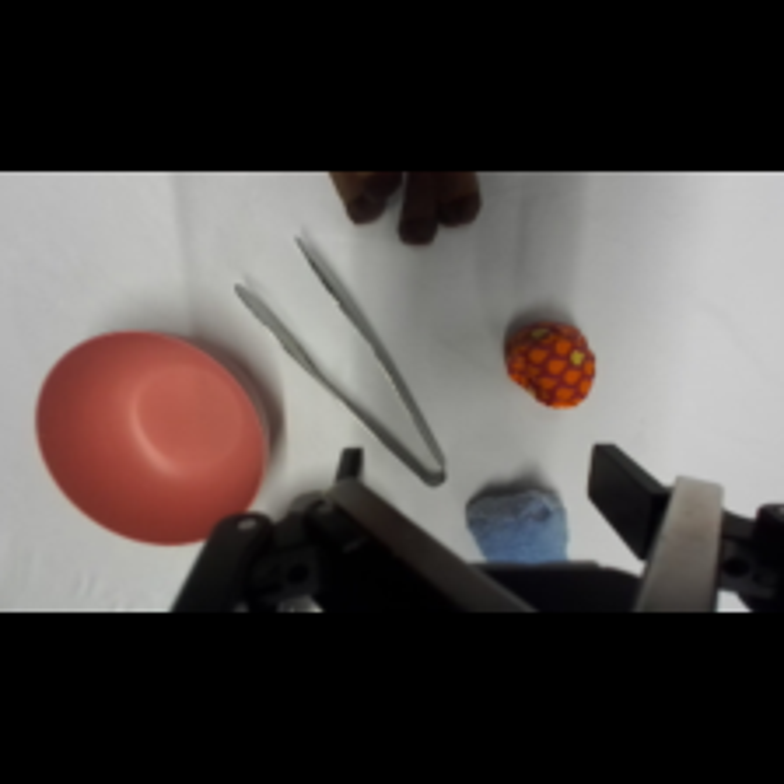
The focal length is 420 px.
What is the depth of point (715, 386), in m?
0.351
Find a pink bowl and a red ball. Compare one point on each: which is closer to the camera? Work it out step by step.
Pink bowl: pixel (152, 435), depth ≈ 37.7 cm
Red ball: pixel (551, 362), depth ≈ 29.7 cm
Compare the depths: 29.7 < 37.7
Closer to the camera: red ball
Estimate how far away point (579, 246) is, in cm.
32.3
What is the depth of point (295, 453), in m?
0.381
